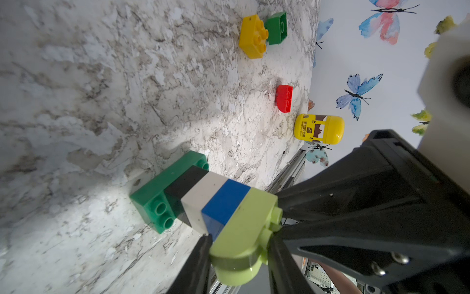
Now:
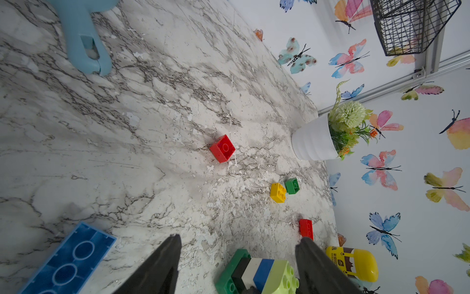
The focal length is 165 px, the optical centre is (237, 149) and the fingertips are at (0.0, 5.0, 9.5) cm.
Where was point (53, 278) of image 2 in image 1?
out of view
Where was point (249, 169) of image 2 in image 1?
out of view
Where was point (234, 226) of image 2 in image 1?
[164, 107]
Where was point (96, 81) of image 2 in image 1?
out of view
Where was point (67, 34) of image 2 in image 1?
out of view
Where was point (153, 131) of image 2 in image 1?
out of view
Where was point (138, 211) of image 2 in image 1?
out of view
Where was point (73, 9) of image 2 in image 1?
out of view
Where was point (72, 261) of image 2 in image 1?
out of view
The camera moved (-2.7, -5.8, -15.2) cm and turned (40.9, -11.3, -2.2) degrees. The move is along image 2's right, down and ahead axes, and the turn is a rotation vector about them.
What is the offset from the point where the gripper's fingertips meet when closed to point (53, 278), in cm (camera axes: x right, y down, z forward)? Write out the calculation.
In image 1: out of view, so can't triangulate
Estimated depth ≈ 12.5 cm
Right of the camera ≈ -14.0 cm
Down from the camera ≈ 9.2 cm
Offset = (right, down, depth) - fingertips = (-14.0, 9.2, 12.5) - (0.0, 5.0, 9.5) = (-14.0, 4.2, 3.0) cm
Would the fingertips close on that exact spot? no
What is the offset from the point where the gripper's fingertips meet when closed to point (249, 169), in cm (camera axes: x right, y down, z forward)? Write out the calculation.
In image 1: out of view, so can't triangulate
Estimated depth ≈ 34.4 cm
Right of the camera ≈ 2.5 cm
Down from the camera ≈ 3.9 cm
Offset = (right, down, depth) - fingertips = (2.5, 3.9, 34.4) - (0.0, 5.0, 9.5) = (2.5, -1.1, 24.9) cm
Would the fingertips close on that exact spot? no
